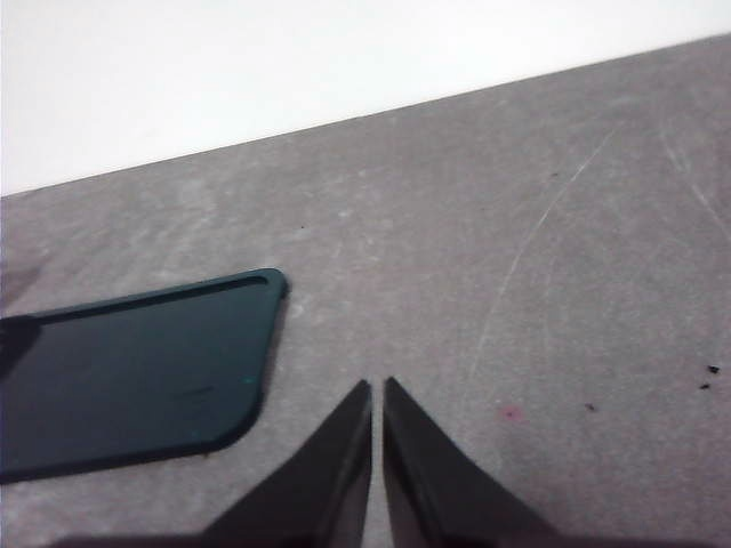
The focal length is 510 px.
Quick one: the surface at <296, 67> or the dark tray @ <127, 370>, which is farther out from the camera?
The surface at <296, 67>.
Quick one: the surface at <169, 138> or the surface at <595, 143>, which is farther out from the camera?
The surface at <169, 138>.
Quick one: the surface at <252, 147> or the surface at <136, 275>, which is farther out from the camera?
The surface at <252, 147>.
